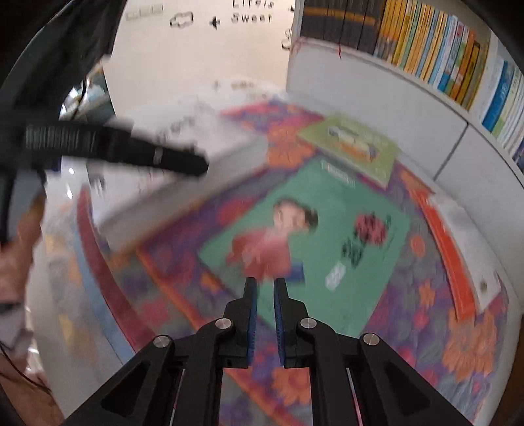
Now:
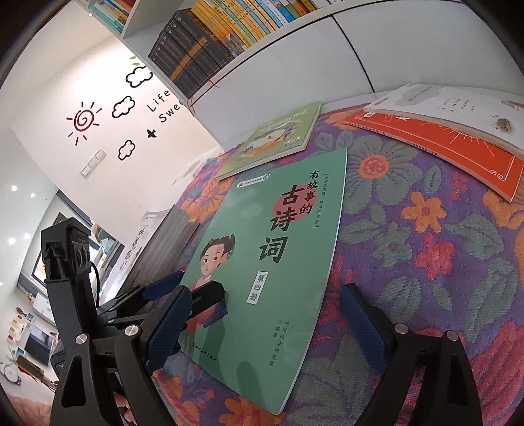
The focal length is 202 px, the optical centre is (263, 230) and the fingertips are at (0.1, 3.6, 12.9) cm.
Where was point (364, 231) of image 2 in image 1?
[401, 283]
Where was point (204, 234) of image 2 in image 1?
[279, 184]
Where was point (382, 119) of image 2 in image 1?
[434, 216]
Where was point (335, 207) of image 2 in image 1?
[394, 258]
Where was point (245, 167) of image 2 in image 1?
[331, 153]
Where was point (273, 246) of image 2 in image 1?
[352, 251]
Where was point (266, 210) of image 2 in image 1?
[349, 215]
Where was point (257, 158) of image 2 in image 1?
[344, 154]
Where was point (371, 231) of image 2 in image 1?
[404, 286]
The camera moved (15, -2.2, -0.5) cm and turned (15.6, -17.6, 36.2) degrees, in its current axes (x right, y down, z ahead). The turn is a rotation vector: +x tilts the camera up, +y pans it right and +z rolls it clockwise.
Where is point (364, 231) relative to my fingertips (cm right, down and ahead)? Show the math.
Same point in image 1: (401, 283)
Lens distortion: too large to triangulate
Estimated depth: about 12.4 cm
Right of the camera: about 6.8 cm
Down from the camera: about 0.1 cm
Offset = (right, down, depth) - fingertips = (6.8, 0.1, 12.4) - (0.1, 3.6, 12.9) = (6.7, -3.5, -0.5) cm
Between the fingers? no
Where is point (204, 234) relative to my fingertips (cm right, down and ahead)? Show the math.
Same point in image 1: (279, 184)
Lens distortion: small
Without the rotation = (279, 184) rotated by (-15.6, 17.6, -36.2) degrees = (325, 216)
Shift in x = 325 - 204 = 121 px
Pixels from centre = 325 - 263 = 62 px
Depth = (focal length * move right - pixels from centre * move ahead) / shift = (202 * 15 - 62 * (-0.5)) / 121 = (3030 - (-31)) / 121 = 3061 / 121 = 25.3 cm
Right of the camera: about -7.7 cm
Down from the camera: about 0.5 cm
Offset = (right, down, depth) - fingertips = (-7.7, 0.5, 25.3) - (0.1, 3.6, 12.9) = (-7.8, -3.1, 12.4) cm
Between the fingers? no
